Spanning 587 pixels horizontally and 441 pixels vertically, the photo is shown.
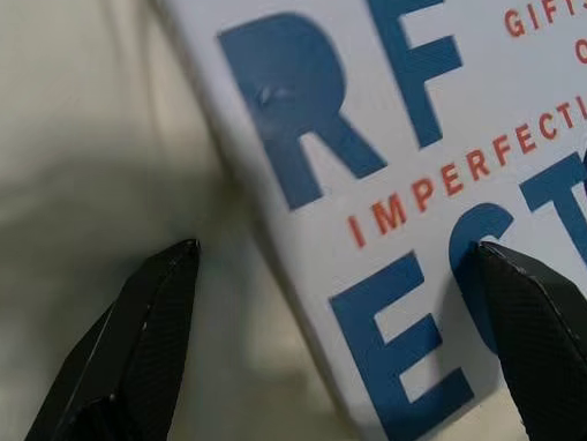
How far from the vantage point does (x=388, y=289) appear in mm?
107

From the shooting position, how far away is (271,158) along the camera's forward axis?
9.6 centimetres

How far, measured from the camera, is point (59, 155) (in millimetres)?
89

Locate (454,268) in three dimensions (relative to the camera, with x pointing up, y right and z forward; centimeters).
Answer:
(-1.2, 3.9, 11.3)

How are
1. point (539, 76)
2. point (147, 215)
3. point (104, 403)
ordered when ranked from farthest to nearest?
point (539, 76) → point (147, 215) → point (104, 403)

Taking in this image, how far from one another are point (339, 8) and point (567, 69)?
70 millimetres

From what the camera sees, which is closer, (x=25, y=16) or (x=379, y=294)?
(x=25, y=16)

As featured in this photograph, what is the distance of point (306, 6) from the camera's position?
9.6 centimetres

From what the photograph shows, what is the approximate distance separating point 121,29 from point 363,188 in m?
0.058

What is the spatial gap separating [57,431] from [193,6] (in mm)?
75

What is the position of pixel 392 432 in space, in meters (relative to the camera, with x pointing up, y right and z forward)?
(-0.049, 0.023, 0.110)

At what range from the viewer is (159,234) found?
3.93 inches

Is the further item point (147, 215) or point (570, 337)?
point (147, 215)

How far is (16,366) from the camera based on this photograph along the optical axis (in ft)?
0.312

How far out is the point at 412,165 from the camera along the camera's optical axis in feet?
0.352

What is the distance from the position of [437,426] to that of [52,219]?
9.7cm

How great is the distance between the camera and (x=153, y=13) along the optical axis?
9.0 cm

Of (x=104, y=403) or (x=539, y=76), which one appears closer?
(x=104, y=403)

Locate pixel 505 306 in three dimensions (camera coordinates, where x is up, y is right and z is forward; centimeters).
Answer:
(-1.7, 4.2, 9.4)

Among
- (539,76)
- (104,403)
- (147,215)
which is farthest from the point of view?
(539,76)

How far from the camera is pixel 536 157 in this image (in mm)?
122

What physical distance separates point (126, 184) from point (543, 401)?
0.282 feet

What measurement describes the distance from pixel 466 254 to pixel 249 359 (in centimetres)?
5.7
